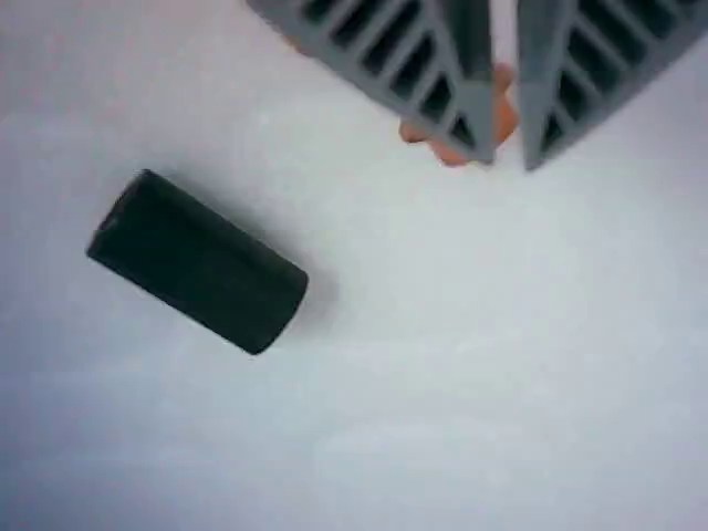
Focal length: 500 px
- Depth reading at the spot at pixel <703, 505>?
- 14.4 centimetres
